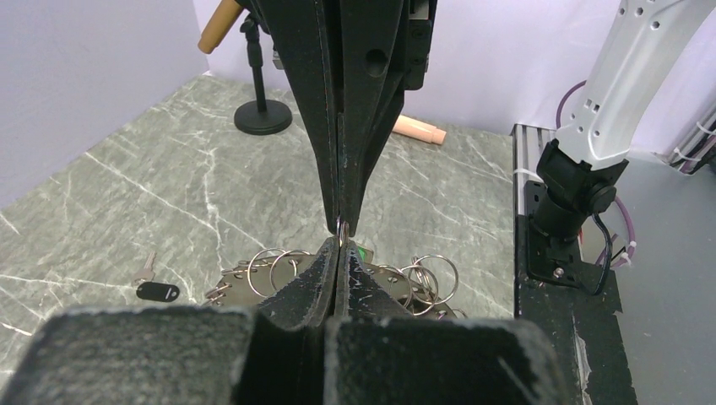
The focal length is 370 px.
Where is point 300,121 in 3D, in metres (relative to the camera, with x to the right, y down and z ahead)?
(-0.111, -0.161, 0.711)

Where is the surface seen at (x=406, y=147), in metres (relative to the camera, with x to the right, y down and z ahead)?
(0.091, -0.105, 0.670)

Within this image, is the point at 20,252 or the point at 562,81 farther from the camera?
the point at 562,81

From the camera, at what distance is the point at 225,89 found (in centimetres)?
79.0

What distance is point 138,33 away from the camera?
657 millimetres

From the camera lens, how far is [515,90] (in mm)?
700

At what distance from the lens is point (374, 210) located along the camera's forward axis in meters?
0.548

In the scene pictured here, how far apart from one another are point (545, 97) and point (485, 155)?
173 mm

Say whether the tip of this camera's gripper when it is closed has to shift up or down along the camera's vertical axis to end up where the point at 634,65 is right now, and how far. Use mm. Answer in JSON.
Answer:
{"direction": "up", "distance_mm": 146}

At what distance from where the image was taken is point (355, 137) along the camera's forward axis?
5.69 inches

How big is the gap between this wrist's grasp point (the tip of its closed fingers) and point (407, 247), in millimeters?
360

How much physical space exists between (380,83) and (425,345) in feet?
0.377

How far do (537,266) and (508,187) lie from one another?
0.552 feet

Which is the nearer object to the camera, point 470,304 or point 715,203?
point 470,304

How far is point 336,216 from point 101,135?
0.658 meters

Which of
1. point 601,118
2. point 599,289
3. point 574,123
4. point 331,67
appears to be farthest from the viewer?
point 599,289

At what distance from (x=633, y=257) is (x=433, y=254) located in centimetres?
28.2

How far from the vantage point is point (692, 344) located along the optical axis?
413mm

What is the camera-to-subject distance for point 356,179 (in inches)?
6.10

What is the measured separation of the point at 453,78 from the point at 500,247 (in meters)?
0.373

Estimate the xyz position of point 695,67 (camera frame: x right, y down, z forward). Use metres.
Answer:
(0.555, -0.224, 0.592)

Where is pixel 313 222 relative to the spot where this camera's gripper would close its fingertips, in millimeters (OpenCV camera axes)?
(-56, 8, 375)

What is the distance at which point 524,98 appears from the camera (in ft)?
2.313

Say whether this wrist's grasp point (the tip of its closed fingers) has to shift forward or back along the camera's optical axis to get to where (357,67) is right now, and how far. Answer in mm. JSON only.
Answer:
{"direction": "back", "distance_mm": 21}

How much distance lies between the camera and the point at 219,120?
2.302ft

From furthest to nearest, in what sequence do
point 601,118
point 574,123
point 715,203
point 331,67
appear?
point 715,203, point 574,123, point 601,118, point 331,67

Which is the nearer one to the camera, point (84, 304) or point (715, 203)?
point (84, 304)
